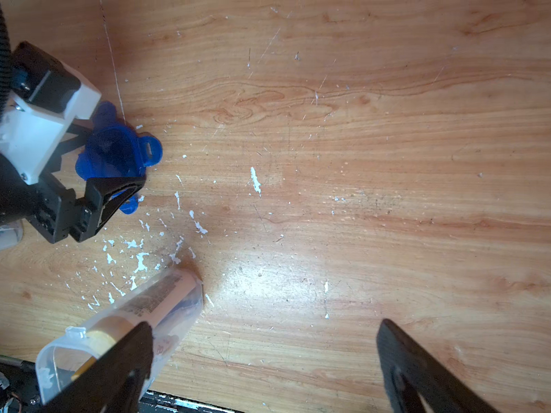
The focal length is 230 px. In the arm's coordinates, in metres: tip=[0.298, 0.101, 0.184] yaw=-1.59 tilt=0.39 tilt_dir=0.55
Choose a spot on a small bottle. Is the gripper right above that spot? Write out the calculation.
Small bottle: pixel (164, 303)
Where the gripper would land: (300, 228)
Offset right in the image ≈ -0.132 m
Offset up in the image ≈ -0.066 m
Image right, in the arm's axes = (cos(yaw), sin(yaw)) = (cos(-1.59), sin(-1.59)) = (-0.019, -1.000)
Image up, in the arm's axes = (-sin(yaw), cos(yaw)) = (1.000, -0.019)
Move = offset right · image right + offset up · image up = -0.132 · (-0.019, -1.000) + (-0.066) · (1.000, -0.019) = (-0.063, 0.133) m
Target = tip + move = (0.298, 0.101) + (-0.063, 0.133) = (0.235, 0.234) m
Distance to move = √((-0.063)² + 0.133²) = 0.147 m
Lined up (within 0.02 m)? 0.147 ≥ 0.02, so no
